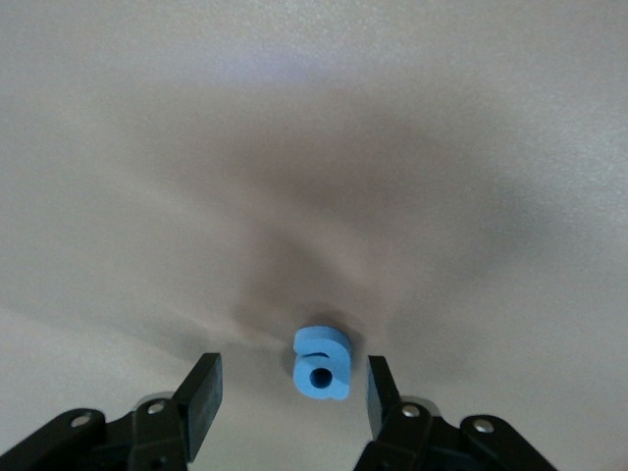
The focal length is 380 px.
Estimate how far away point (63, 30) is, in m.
0.117
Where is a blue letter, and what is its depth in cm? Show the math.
Location: (322, 363)
Edges: (295, 361), (352, 363)
Span in pixels = √((352 − 295)² + (363 − 361)²) = 57 px
Physical span ≈ 2.3 cm
Distance = focal length × physical span ÷ span in pixels = 380 × 2.3 ÷ 57 = 15.3 cm
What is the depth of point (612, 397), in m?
0.167
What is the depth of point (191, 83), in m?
0.122
